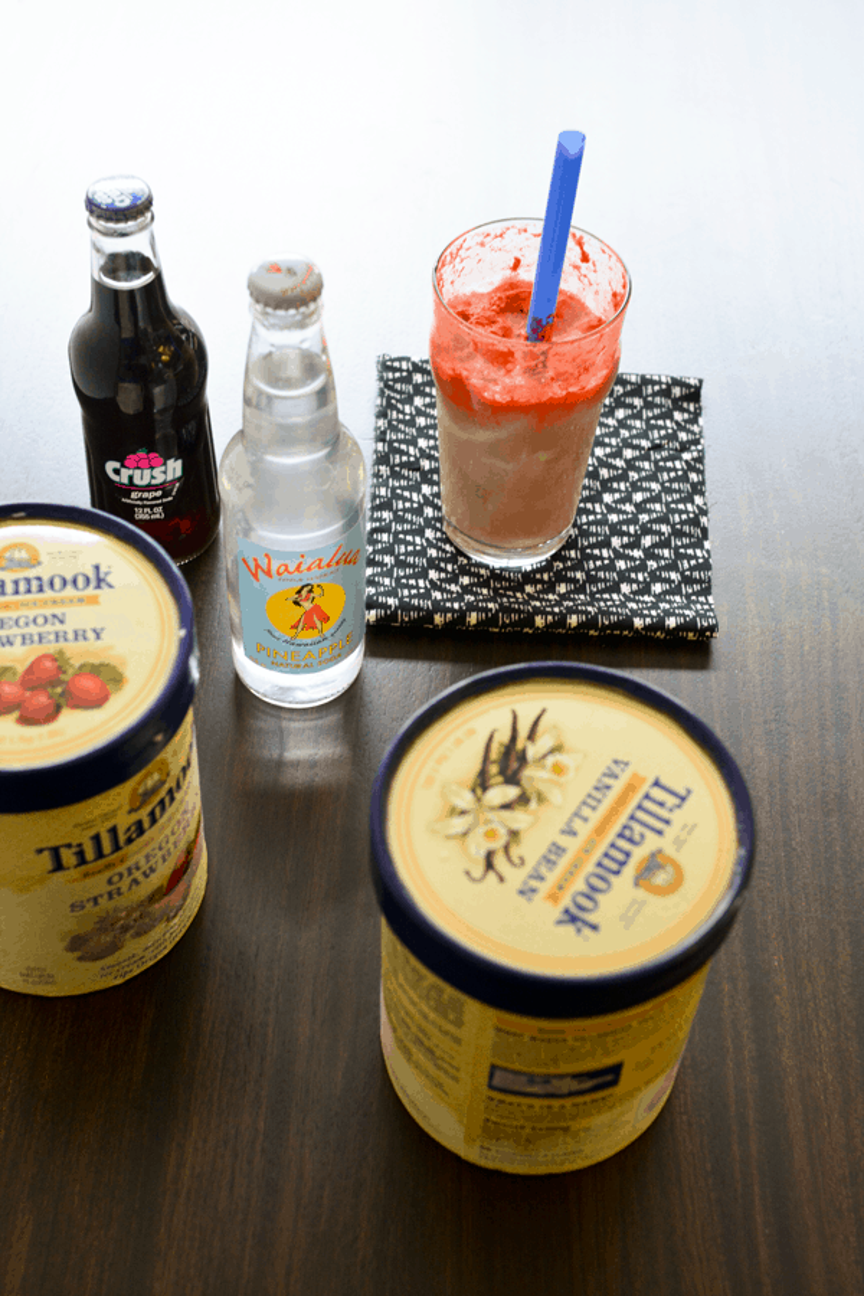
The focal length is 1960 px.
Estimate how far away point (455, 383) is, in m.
0.904
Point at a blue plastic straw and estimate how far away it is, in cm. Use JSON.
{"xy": [555, 232], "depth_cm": 85.9}
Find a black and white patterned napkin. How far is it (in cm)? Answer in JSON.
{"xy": [602, 552], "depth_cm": 95.5}
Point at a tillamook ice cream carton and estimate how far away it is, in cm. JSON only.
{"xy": [549, 909], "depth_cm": 66.7}
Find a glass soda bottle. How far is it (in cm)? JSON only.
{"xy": [293, 503], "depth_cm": 83.5}
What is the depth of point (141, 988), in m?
0.783
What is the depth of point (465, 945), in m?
0.655
